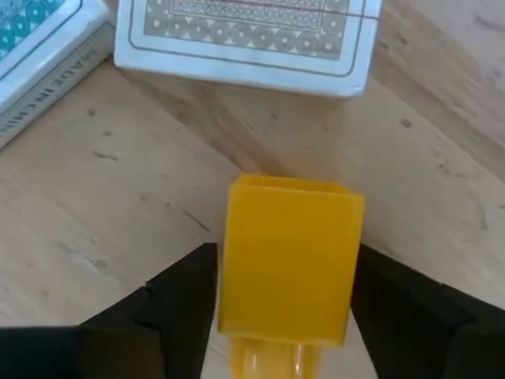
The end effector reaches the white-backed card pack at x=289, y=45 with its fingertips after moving 0.1 cm to the right, 6.1 cm up and 0.4 cm back.
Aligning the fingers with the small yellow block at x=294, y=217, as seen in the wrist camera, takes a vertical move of 2.3 cm up.
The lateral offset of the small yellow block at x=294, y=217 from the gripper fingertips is 0.1 cm to the right.
